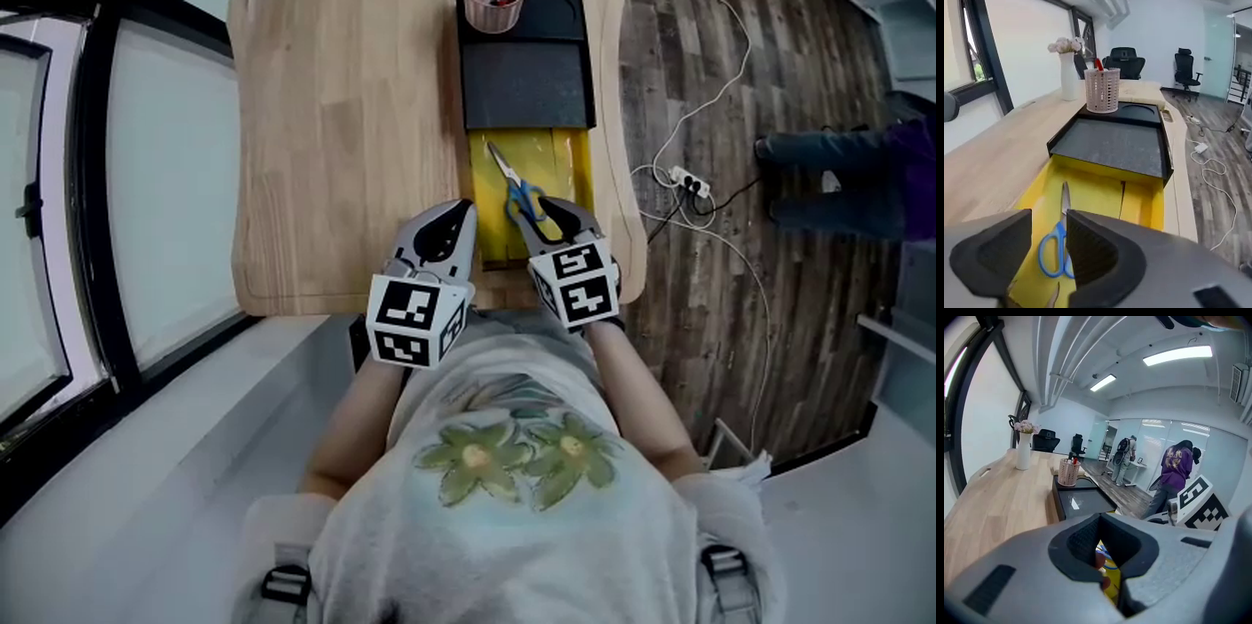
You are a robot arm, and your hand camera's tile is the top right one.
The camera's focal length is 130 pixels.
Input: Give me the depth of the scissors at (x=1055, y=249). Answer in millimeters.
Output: The scissors at (x=1055, y=249) sits about 160 mm away.
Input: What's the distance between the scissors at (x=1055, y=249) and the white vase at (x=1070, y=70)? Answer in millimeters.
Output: About 679 mm.
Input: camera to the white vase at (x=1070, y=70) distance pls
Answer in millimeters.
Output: Somewhere near 574 mm.
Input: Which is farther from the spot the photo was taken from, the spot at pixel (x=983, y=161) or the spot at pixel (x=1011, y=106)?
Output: My answer is the spot at pixel (x=1011, y=106).
